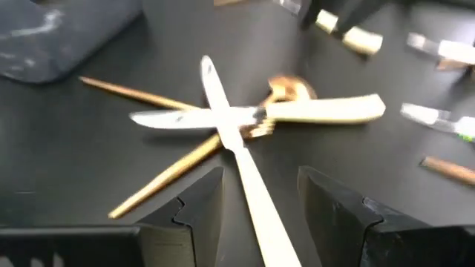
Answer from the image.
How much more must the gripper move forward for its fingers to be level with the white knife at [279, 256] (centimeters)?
1.4 centimeters
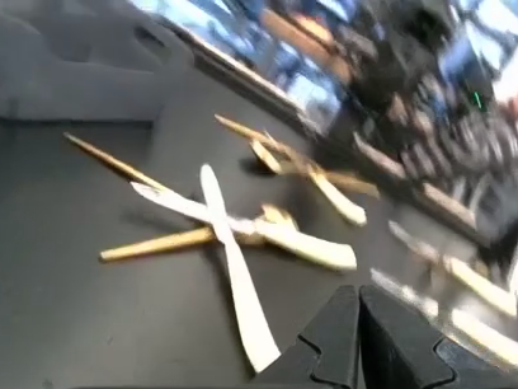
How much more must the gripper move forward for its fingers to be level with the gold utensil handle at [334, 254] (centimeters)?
27.7 centimeters
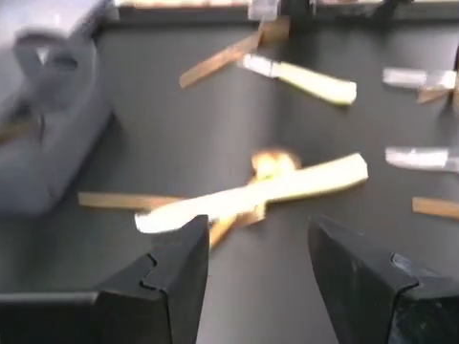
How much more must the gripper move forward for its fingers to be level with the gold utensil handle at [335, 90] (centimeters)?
30.4 centimeters
